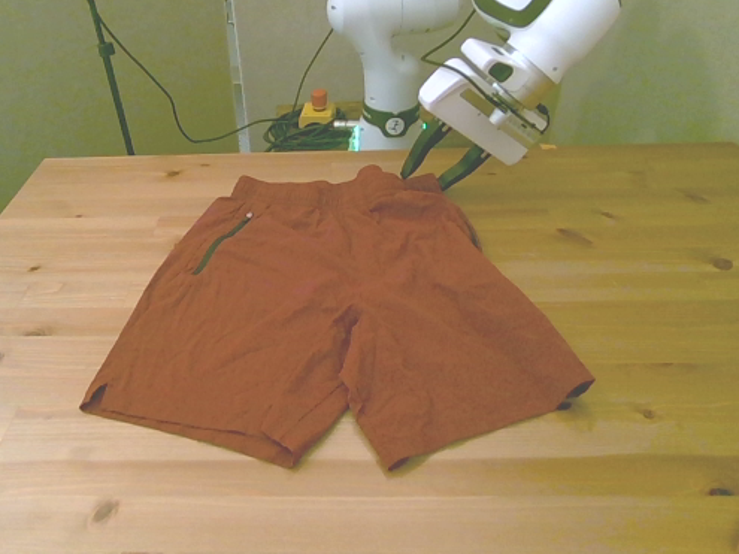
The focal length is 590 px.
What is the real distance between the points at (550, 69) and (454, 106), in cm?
12.3
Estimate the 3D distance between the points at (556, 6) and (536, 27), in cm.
3.1
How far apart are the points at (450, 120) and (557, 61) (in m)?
0.147
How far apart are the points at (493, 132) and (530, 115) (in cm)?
5.6
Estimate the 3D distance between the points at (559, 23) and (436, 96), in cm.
16.8
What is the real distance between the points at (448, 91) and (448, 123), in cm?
5.8
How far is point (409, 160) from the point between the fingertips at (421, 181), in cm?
4.8
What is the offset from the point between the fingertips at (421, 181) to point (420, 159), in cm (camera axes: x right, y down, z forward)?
-1.0, -3.0, -4.0
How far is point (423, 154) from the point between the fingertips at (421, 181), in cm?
5.7
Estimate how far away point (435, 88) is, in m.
0.747
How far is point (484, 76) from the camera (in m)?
0.735
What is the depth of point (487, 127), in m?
0.796
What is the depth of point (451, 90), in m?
0.742
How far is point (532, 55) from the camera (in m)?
0.730
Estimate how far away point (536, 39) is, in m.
0.730
